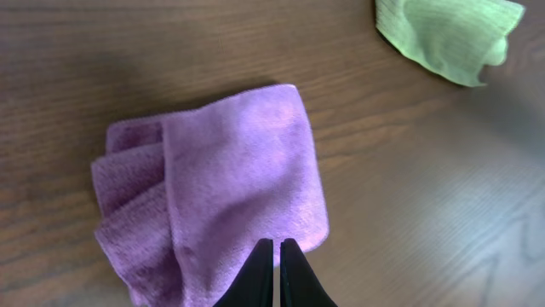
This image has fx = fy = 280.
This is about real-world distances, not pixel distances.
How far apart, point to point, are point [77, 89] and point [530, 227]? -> Estimated: 530 millimetres.
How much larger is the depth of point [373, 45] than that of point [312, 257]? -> About 104 millimetres.
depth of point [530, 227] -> It's about 362 millimetres away.
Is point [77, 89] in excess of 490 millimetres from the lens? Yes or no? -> no
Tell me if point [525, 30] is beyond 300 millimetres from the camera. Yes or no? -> yes
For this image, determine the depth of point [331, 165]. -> About 268 millimetres.
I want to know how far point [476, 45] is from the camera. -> It's 380 millimetres away.
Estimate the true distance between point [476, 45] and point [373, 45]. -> Looks like 164 millimetres.
